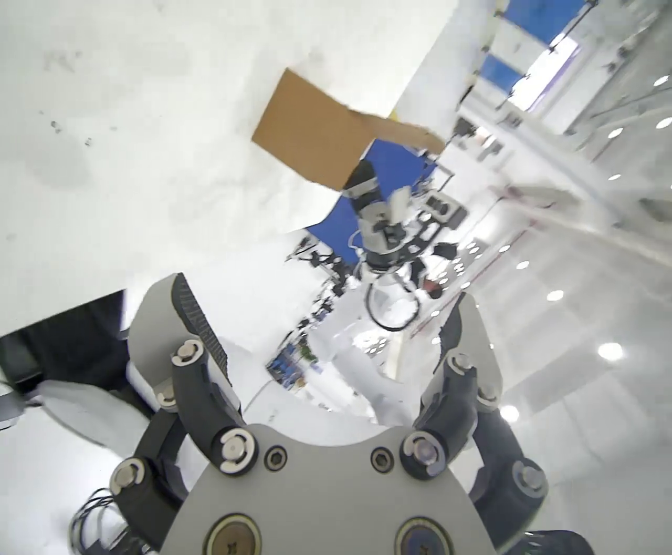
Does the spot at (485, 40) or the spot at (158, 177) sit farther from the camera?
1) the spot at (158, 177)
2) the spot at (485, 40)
2
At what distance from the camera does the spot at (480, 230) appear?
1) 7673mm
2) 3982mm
1
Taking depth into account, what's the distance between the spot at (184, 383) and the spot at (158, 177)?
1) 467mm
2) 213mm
2
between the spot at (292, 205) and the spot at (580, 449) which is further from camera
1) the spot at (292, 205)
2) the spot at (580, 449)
2
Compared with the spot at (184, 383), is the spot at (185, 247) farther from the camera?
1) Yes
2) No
1
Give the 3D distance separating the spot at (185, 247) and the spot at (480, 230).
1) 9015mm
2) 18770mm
1
